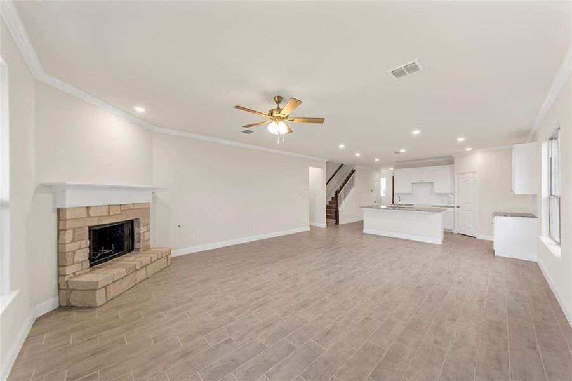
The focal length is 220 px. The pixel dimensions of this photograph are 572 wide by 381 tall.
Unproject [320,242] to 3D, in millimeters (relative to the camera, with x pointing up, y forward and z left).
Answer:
(-1494, 6141, -978)

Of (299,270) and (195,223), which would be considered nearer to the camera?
(299,270)

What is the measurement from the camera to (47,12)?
1662 millimetres

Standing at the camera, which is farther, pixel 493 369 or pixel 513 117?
pixel 513 117

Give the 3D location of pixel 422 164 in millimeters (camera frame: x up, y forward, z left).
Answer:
(1085, 8867, -5622)

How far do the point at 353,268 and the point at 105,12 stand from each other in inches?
180

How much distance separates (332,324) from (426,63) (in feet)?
9.69

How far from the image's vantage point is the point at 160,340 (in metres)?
2.11

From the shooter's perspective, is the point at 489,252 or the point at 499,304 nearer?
the point at 499,304

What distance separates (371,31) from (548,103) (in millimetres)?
3435

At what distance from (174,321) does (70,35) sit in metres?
2.97

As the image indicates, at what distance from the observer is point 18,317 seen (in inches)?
80.6

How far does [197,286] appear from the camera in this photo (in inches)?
131

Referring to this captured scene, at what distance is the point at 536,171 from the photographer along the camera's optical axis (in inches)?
167

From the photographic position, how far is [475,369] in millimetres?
1758

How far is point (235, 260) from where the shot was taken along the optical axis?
454 cm

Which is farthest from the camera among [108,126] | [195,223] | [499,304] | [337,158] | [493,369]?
[337,158]

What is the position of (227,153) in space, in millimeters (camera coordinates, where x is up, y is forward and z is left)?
(972, 5734, 1556)

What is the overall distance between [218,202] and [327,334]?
417 centimetres

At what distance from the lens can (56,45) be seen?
2.03 metres

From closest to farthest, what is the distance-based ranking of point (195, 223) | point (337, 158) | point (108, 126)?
point (108, 126) < point (195, 223) < point (337, 158)

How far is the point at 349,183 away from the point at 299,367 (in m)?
9.09

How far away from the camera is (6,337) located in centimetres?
177
